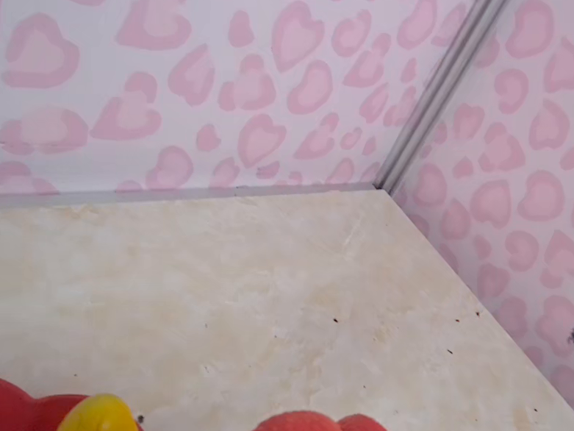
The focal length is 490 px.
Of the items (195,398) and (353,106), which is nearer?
(195,398)

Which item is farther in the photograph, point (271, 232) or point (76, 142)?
point (271, 232)

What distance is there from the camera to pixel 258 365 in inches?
18.57

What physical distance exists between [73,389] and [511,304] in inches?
24.97

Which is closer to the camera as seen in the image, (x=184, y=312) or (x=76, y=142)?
(x=184, y=312)

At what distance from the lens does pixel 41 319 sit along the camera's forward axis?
42.9 centimetres

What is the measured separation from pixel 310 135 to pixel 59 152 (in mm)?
323

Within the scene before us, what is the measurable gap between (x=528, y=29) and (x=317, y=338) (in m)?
0.52

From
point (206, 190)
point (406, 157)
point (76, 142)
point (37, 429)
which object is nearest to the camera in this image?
point (37, 429)

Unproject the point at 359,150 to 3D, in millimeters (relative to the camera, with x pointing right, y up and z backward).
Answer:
(122, 93, -813)

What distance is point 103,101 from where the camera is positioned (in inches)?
21.16

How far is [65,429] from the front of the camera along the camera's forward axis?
0.29m

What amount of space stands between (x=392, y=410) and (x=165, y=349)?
0.773 ft

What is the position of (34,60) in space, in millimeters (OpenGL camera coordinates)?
(-210, 117, -483)

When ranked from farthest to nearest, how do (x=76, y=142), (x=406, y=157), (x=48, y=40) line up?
(x=406, y=157), (x=76, y=142), (x=48, y=40)

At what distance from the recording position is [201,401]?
42.1 cm

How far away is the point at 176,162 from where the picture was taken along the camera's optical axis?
2.077 ft

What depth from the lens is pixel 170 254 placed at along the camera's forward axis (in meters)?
0.54

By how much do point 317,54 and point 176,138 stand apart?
19.7 centimetres

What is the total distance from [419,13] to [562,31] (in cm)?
20.1

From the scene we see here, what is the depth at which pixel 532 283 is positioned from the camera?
718 millimetres

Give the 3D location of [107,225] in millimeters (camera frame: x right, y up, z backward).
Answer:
(-177, -15, -536)

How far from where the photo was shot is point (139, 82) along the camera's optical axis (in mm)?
546
